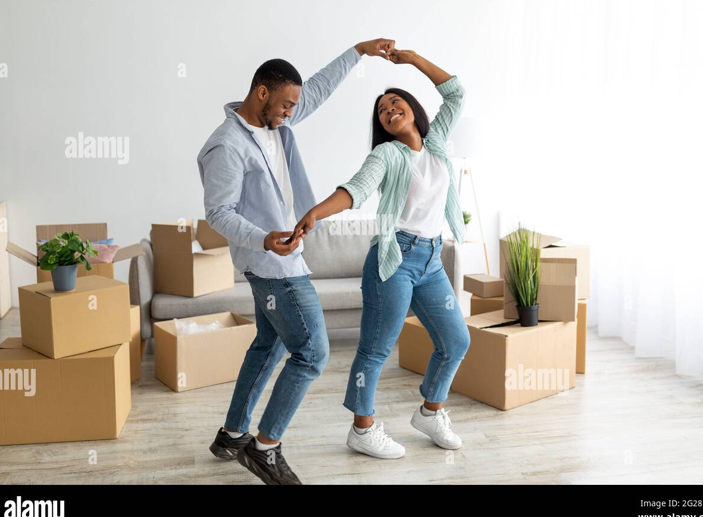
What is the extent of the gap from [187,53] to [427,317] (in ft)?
11.4

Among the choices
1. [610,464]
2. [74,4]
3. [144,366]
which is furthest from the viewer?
[74,4]

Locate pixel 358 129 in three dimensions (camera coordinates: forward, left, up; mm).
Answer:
(5492, -57, 1022)

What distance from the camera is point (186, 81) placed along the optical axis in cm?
515

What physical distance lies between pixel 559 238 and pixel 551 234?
132cm

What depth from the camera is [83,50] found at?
4.99m

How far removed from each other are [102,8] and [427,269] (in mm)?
3761

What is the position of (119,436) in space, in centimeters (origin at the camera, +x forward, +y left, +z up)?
(273, 91, -70)

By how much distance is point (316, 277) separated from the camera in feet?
14.2

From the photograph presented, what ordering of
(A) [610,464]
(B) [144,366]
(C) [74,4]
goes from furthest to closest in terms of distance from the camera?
(C) [74,4] → (B) [144,366] → (A) [610,464]

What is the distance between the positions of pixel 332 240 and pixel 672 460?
7.83 feet

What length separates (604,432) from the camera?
2.75 m

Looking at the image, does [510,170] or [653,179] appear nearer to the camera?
[653,179]

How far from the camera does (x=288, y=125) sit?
90.3 inches

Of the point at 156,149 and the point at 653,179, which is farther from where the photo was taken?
the point at 156,149

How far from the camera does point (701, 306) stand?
3.46 meters

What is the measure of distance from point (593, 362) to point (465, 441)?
1.35m

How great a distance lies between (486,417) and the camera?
2909mm

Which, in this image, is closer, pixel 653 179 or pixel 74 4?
pixel 653 179

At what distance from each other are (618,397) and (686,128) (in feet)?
4.74

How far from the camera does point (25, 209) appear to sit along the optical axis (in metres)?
5.07

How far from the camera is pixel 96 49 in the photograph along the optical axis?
5.01 m

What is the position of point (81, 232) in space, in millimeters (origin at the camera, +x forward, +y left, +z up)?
(4230, 1635, 155)
